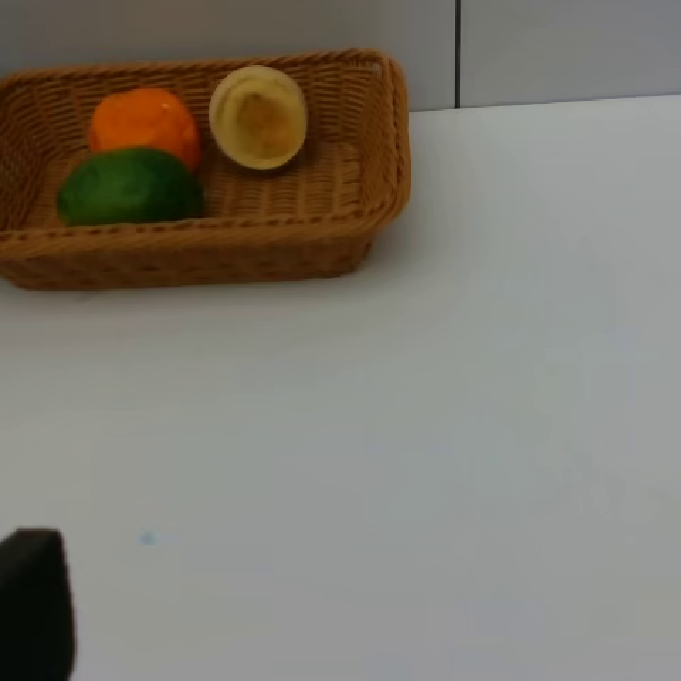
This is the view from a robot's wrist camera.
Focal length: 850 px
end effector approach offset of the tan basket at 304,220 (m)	0.371
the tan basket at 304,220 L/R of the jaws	left
